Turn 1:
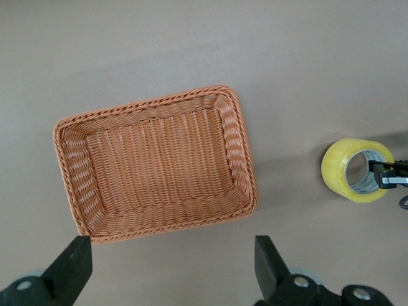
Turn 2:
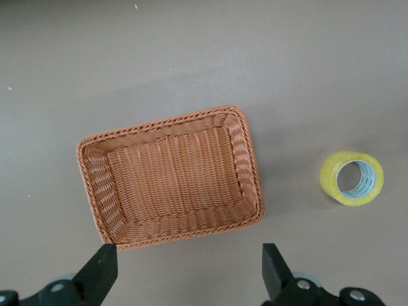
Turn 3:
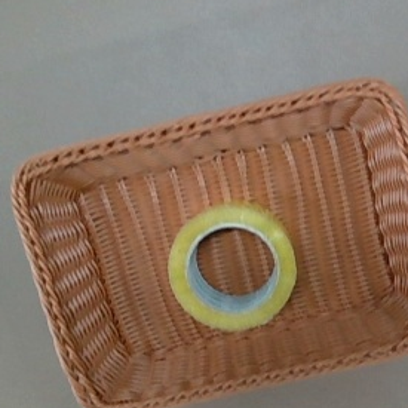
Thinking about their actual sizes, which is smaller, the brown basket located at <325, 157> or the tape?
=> The tape.
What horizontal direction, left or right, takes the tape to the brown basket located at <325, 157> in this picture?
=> Right.
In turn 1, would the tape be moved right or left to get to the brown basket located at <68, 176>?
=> Left.
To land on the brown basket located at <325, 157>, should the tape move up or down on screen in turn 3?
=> Up.
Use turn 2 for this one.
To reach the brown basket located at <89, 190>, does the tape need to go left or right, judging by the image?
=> Left.
